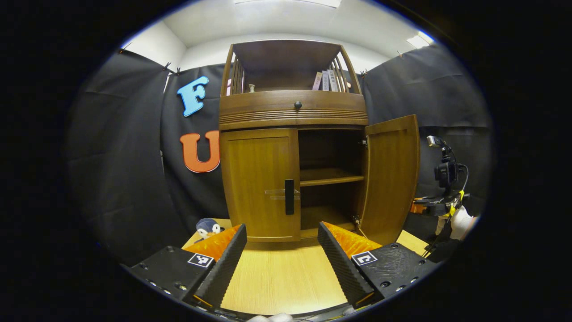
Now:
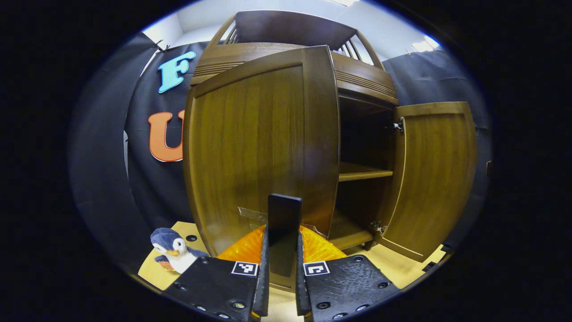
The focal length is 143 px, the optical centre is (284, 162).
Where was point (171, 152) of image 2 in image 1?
[203, 165]
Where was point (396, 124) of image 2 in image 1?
[364, 141]
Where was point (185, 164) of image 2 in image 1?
[224, 178]
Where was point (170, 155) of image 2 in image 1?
[203, 167]
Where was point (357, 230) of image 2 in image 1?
[344, 221]
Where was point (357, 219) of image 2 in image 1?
[346, 213]
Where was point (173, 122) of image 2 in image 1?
[201, 141]
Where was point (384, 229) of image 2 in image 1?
[360, 221]
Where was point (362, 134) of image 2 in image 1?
[346, 147]
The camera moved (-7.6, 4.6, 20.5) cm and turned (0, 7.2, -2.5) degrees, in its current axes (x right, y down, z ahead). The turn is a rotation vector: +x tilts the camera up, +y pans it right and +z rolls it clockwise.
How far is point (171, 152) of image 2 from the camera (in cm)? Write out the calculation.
In image 1: (203, 165)
Lens distortion: too large to triangulate
Depth ≈ 53.0 cm
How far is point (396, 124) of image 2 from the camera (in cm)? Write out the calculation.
In image 1: (364, 141)
Lens distortion: too large to triangulate
Depth ≈ 30.1 cm
